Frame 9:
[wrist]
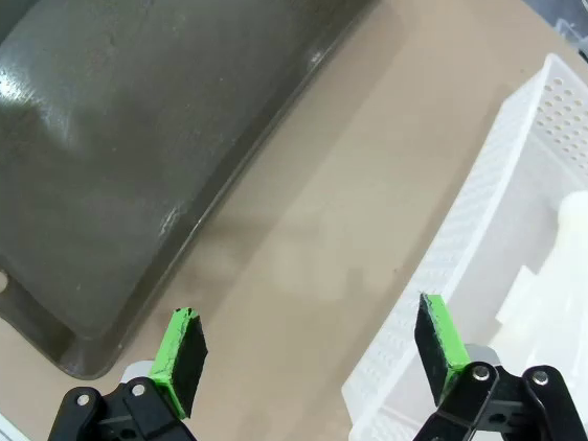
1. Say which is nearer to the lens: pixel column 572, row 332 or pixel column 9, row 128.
pixel column 572, row 332
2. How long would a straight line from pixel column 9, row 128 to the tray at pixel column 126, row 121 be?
roughly 10cm
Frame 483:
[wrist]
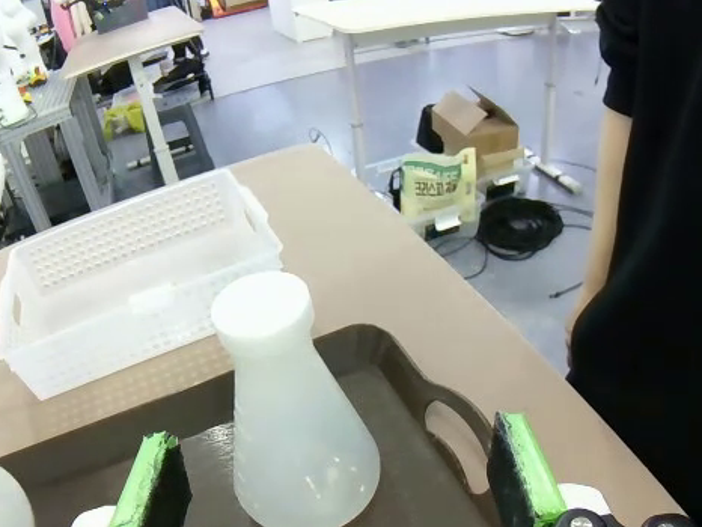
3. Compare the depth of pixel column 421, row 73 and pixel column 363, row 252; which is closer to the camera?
pixel column 363, row 252
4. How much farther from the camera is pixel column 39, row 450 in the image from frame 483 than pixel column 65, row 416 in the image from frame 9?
31cm
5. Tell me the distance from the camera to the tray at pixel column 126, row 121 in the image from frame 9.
roughly 24cm
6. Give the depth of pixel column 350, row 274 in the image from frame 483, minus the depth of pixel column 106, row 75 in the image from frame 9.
33cm
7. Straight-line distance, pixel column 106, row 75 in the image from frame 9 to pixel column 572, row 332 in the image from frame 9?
roughly 37cm
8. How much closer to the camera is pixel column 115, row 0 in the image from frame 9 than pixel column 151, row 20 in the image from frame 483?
218cm
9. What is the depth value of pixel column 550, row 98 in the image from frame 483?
roughly 231cm
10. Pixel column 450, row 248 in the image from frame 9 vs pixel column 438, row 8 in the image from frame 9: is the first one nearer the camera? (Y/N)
Y
